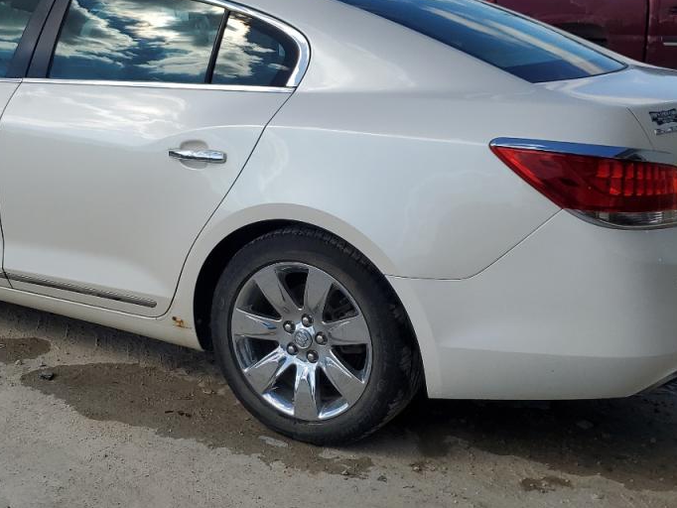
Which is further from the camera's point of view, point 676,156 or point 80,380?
point 80,380

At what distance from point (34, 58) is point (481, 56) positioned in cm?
178

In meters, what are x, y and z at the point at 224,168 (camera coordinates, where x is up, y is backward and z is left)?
(0.29, -3.84, 0.39)

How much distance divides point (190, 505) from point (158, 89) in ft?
4.92

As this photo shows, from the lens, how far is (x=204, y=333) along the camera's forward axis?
4134 millimetres

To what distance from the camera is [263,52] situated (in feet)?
12.9

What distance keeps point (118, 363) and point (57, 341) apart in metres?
0.39

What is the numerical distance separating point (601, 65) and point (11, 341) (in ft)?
8.77

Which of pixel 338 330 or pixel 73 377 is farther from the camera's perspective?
pixel 73 377

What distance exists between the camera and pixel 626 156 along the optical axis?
3.37m

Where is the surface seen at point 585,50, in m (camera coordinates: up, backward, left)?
(0.79, -4.47, -0.94)

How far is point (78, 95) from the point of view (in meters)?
4.22

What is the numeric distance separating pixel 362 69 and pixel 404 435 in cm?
128

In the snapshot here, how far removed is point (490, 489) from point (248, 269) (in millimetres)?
1065

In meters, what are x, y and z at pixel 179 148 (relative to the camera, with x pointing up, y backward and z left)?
(0.37, -3.92, 0.55)

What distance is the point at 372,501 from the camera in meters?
3.54

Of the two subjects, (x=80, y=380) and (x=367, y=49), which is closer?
(x=367, y=49)

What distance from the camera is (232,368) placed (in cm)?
399

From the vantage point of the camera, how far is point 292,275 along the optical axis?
3.82 meters

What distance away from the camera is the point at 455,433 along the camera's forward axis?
408 cm

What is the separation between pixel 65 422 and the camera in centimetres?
405
